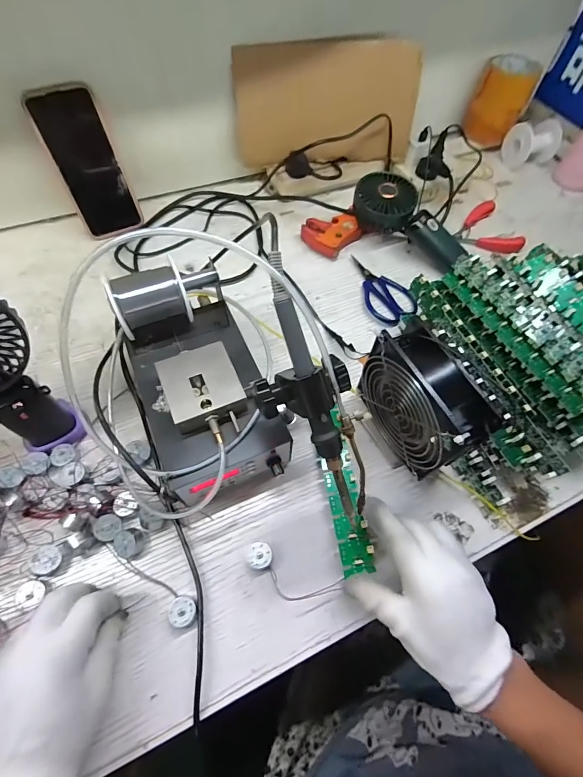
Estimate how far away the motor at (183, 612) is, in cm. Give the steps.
Edge pixels: (181, 594), (181, 630)
Physical size parallel to the image plane ≈ 3.0 cm
Size in the image = 630 - 594 = 36 px
Focal length ≈ 370 px
Depth = focal length × physical size / size in the image = 370 × 3.0 / 36 = 30.8 cm
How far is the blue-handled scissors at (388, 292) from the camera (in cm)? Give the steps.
Edge pixels: (351, 256), (416, 314)
Physical size parallel to the image plane ≈ 12.1 cm
Size in the image = √((416 - 351)² + (314 - 256)²) = 87 px
Depth = focal length × physical size / size in the image = 370 × 12.1 / 87 = 51.5 cm
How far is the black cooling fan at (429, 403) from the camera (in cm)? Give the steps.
Edge pixels: (376, 336), (464, 453)
Physical size parallel to the image plane ≈ 13.8 cm
Size in the image = √((464 - 376)² + (453 - 336)²) = 146 px
Depth = focal length × physical size / size in the image = 370 × 13.8 / 146 = 35.0 cm
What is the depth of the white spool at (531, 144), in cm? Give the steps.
Edge pixels: (501, 144), (561, 144)
Physical size parallel to the image plane ≈ 10.6 cm
Size in the image = 561 - 501 = 60 px
Depth = focal length × physical size / size in the image = 370 × 10.6 / 60 = 65.4 cm
